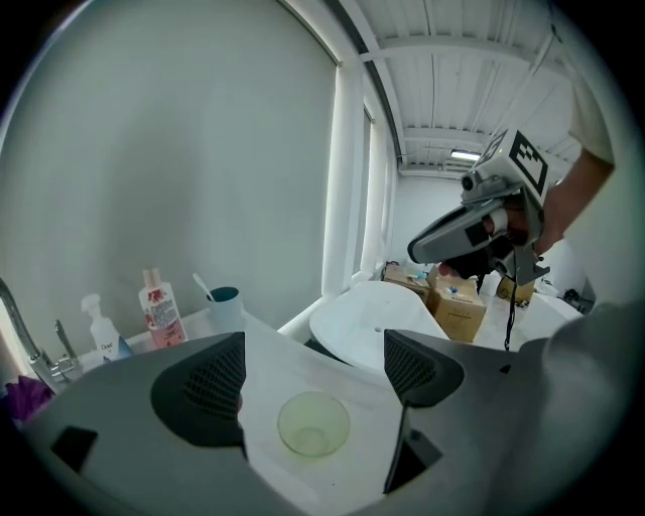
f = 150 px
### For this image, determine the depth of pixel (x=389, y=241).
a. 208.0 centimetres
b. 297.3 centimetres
b.

